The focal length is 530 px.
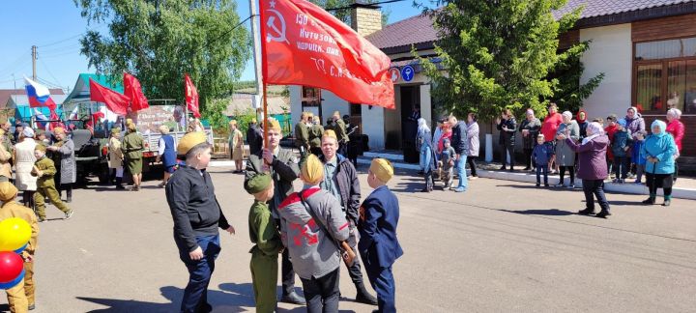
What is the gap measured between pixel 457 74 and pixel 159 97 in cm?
1814

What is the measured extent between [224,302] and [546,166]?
836 cm

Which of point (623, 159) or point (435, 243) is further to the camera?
point (623, 159)

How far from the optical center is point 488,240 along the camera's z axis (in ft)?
24.2

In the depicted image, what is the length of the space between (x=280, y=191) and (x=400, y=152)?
14.3 m

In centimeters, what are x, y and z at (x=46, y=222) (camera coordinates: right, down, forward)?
(-532, 117, 944)

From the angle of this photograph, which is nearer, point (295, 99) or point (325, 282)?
point (325, 282)

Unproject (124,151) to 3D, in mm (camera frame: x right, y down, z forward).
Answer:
(-5221, -124, 12453)

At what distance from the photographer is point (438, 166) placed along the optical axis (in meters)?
11.9

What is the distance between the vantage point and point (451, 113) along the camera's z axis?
566 inches

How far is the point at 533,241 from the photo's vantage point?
7191 millimetres

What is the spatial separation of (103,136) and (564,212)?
1470 cm

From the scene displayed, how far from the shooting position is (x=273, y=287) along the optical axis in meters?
4.41

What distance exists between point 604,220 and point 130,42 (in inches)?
954

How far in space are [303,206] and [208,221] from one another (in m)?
1.00

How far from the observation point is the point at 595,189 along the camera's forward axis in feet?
27.4

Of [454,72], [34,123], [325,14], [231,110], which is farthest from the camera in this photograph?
[231,110]

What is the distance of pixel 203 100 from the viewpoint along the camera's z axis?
90.4 feet

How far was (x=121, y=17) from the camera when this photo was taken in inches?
1039

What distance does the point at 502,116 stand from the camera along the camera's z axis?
45.0ft

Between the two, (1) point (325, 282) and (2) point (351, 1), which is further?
(2) point (351, 1)

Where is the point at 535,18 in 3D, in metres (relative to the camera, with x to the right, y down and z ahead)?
(4.79, -3.53, 13.68)

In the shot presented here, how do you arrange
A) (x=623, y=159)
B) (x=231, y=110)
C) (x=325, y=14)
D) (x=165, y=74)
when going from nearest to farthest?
(x=325, y=14)
(x=623, y=159)
(x=165, y=74)
(x=231, y=110)
